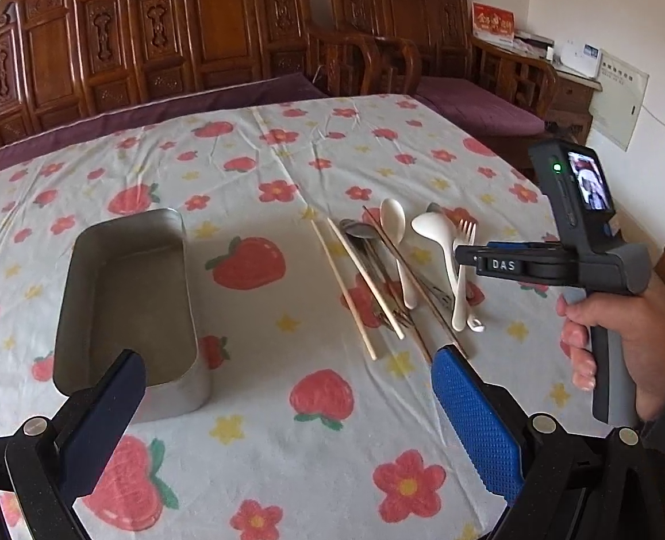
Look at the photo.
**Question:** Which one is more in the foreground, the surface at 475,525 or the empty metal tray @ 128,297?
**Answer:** the surface at 475,525

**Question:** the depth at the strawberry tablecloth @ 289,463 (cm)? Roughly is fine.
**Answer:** approx. 23 cm

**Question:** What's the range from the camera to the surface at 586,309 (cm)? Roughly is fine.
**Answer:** approx. 21 cm

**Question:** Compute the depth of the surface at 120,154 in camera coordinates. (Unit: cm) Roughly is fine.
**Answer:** approx. 54 cm

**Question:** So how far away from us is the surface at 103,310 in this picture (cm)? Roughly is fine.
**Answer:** approx. 30 cm

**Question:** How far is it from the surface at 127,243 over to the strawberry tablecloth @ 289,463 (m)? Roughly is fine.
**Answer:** approx. 0.29 m

